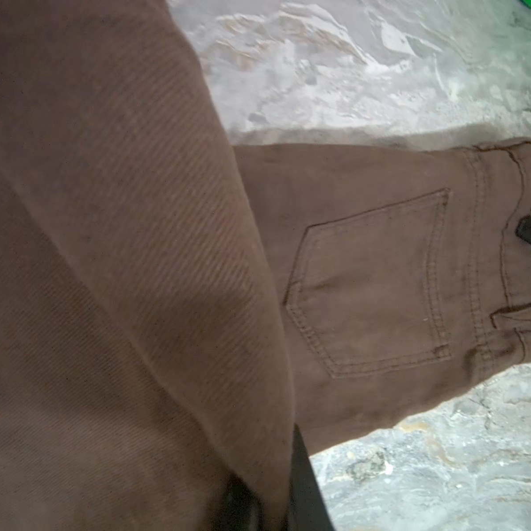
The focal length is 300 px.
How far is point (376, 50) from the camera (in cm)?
25.6
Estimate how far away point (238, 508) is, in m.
0.06
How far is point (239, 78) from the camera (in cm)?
23.3
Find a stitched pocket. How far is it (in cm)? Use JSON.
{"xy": [362, 303], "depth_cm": 22.9}
